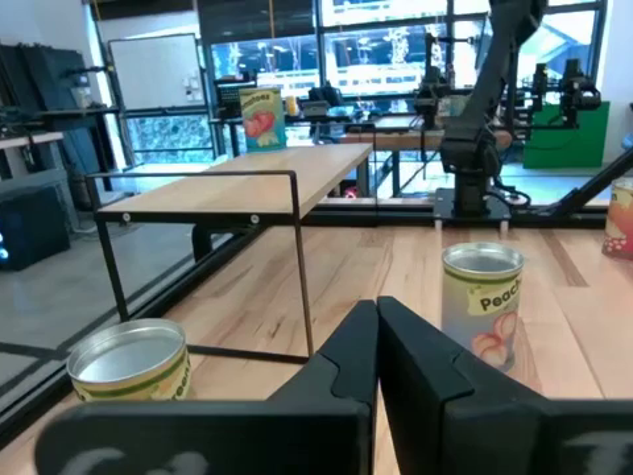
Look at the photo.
[request] Compute the depth of the point at <394, 23> in camera coordinates. (Unit: m) Leave out the unit.
[reply] 3.90
[request] What's the camera depth reading for the point at <133, 273>, in m? Leave out the unit.
[reply] 2.70
[request] Where along the depth axis is the point at <201, 393>, counting from the camera, in m? Leave out the unit.
[reply] 0.38
[request] Let me know the depth of the point at <384, 58>. (Unit: m) Leave out the unit.
[reply] 4.00
[request] camera to the point at <166, 132> longer than camera to the point at <69, 102>? True or false?
[reply] true
[request] At what distance from the camera does the point at <210, 58> appear, in m? Leave out the unit.
[reply] 4.39
